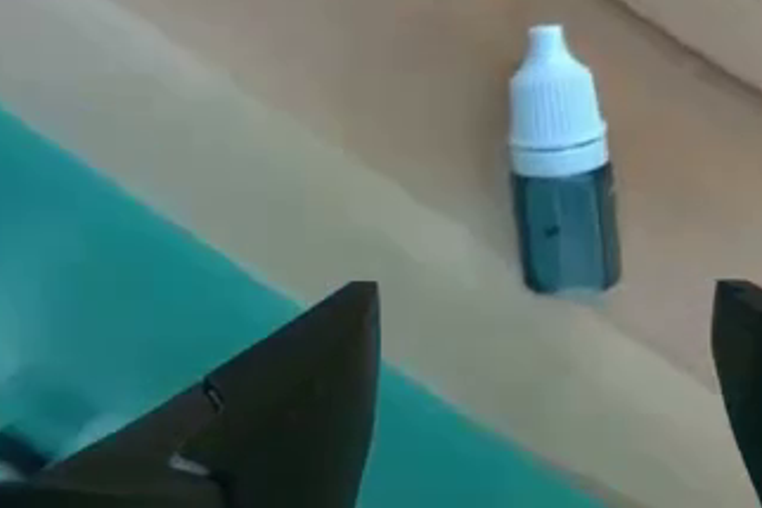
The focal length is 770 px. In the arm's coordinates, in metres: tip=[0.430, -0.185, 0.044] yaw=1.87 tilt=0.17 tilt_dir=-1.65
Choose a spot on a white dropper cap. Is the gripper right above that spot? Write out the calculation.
White dropper cap: at (559, 147)
Spot straight below the gripper: (576, 248)
Gap right in the image ≈ -0.003 m
Gap up in the image ≈ 0.018 m
Image right, in the arm's axes = (cos(yaw), sin(yaw)) = (cos(1.87), sin(1.87)) = (-0.295, 0.956)
Image up, in the arm's axes = (-sin(yaw), cos(yaw)) = (-0.956, -0.295)
Move = gap right × image right + gap up × image up = -0.003 × (-0.295, 0.956) + 0.018 × (-0.956, -0.295) = (-0.016, -0.008) m
Target = tip + move = (0.430, -0.185) + (-0.016, -0.008) = (0.414, -0.193) m
Distance to move = √((-0.016)² + (-0.008)²) = 0.018 m
Lined up (within 0.02 m)? 0.018 < 0.02, so yes
